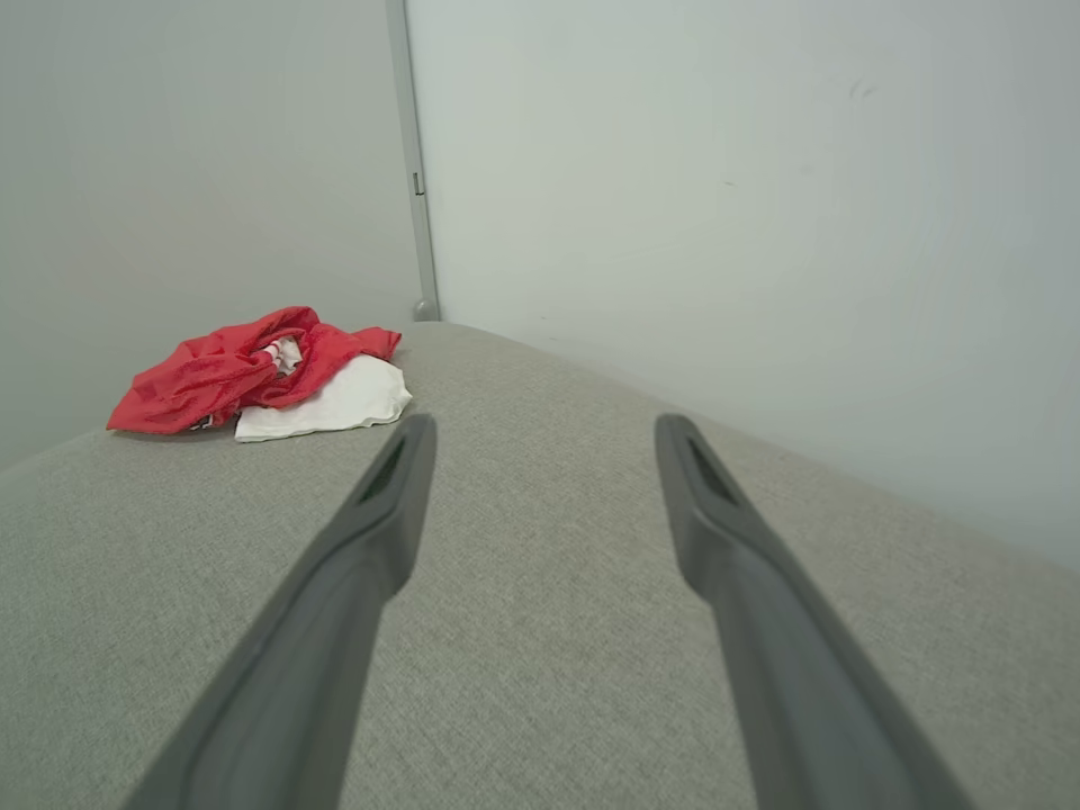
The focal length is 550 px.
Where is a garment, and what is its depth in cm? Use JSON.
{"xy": [217, 378], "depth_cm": 41.6}
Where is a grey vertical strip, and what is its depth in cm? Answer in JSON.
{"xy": [402, 60], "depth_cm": 84.6}
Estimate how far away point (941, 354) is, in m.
0.486
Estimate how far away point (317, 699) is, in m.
0.062
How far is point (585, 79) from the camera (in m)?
0.654
